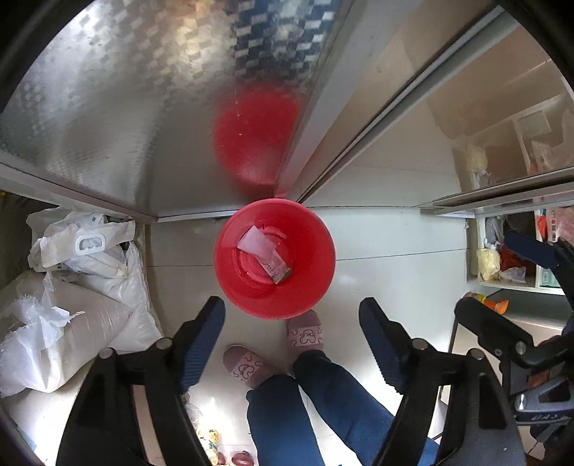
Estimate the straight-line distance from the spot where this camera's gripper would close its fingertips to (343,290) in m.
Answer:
0.53

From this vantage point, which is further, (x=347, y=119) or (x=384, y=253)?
(x=384, y=253)

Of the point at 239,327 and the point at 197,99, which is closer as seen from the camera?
the point at 197,99

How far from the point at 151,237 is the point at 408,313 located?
85.5 centimetres

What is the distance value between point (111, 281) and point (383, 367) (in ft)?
1.82

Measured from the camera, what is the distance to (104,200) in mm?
291

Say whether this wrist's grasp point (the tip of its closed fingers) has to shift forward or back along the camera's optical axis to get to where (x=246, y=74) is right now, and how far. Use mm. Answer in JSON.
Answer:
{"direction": "back", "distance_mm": 30}

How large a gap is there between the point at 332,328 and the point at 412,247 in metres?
0.38

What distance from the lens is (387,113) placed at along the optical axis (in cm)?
14.2

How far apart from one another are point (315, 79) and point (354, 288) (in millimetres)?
598

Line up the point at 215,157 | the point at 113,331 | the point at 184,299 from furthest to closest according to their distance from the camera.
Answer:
the point at 184,299 > the point at 113,331 > the point at 215,157

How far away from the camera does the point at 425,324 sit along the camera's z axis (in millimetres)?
676

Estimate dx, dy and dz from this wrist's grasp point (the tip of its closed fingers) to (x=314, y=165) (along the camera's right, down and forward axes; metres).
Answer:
(0.029, -0.123, 0.118)

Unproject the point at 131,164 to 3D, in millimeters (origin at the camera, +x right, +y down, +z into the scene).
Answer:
(-184, -88, 193)

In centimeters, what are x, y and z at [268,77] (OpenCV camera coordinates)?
(-1.3, -9.9, 10.6)

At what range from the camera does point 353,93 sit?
115 millimetres

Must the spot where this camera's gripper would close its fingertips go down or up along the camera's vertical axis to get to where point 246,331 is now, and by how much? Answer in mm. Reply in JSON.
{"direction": "down", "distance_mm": 218}

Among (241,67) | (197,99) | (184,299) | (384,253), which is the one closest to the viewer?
(241,67)

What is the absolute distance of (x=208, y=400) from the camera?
522 mm

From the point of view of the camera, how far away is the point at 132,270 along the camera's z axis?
422 mm

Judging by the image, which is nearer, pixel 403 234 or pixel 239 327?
pixel 239 327

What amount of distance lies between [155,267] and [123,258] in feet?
0.41

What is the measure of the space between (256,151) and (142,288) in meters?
0.44

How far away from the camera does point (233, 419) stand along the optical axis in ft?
1.75

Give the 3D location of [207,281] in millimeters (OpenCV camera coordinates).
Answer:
(-220, 110, 551)

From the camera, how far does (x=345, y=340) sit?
0.62m

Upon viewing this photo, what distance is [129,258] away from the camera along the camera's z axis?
42.1 centimetres
